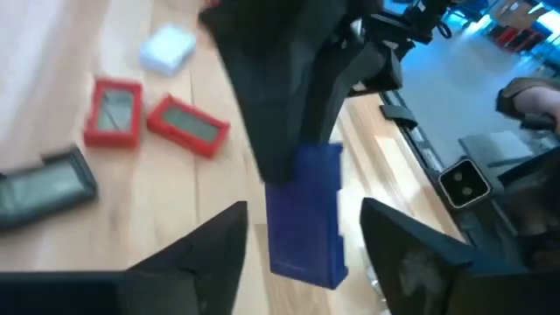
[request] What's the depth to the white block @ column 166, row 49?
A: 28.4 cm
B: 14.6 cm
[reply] A
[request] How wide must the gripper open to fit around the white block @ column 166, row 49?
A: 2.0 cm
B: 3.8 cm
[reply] B
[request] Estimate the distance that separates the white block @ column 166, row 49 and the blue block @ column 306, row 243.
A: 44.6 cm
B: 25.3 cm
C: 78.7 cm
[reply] B
